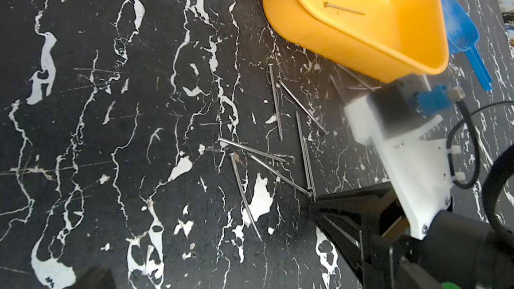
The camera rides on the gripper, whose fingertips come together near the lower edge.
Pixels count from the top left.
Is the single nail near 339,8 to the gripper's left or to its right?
right
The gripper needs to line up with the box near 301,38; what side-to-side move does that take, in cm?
right: 4.6
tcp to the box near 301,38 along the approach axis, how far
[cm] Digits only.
24.2
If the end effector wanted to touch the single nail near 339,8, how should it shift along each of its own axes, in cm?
right: 10.4, up: 3.0, forward: 32.8
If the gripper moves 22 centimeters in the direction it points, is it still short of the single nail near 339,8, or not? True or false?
true
